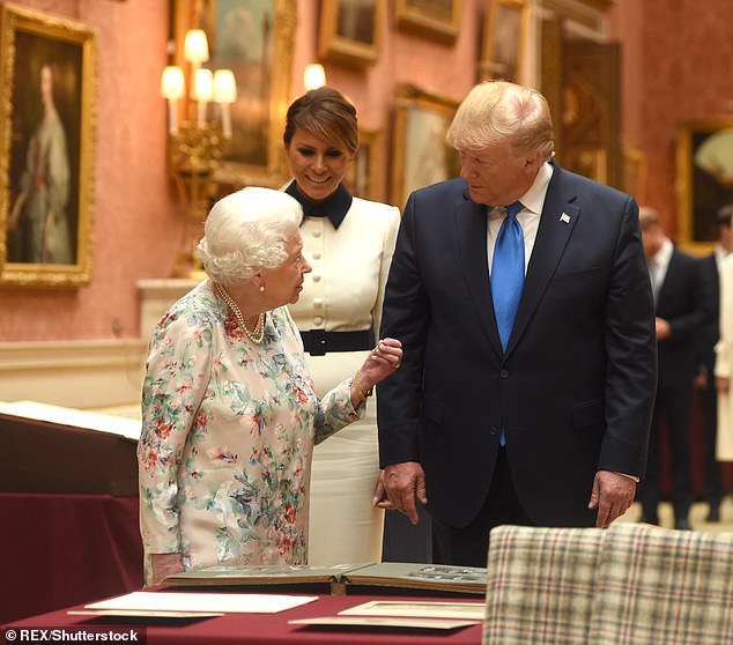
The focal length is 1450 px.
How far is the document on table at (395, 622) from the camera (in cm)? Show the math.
Endpoints: (288, 621), (473, 626)
Actual size ≈ 31.7 cm
Size in pixels = √((473 − 288)² + (626 − 621)²) = 185 px
Depth = focal length × actual size / size in pixels = 1450 × 31.7 / 185 = 248.5 cm
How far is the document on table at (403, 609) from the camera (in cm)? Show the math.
Endpoints: (341, 611), (485, 615)
Actual size ≈ 26.2 cm
Size in pixels = √((485 − 341)² + (615 − 611)²) = 144 px
Depth = focal length × actual size / size in pixels = 1450 × 26.2 / 144 = 263.8 cm
